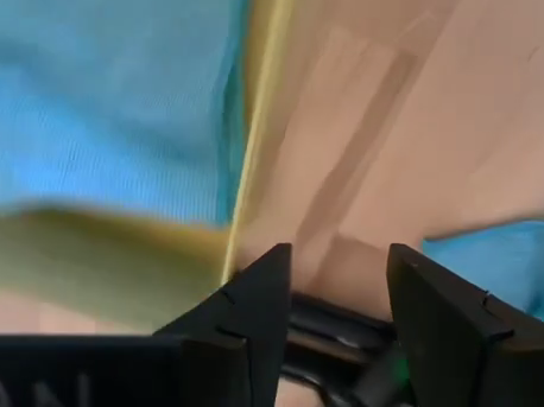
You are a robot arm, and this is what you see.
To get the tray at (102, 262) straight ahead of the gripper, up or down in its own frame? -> down
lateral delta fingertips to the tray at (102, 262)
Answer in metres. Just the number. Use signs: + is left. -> 0.136
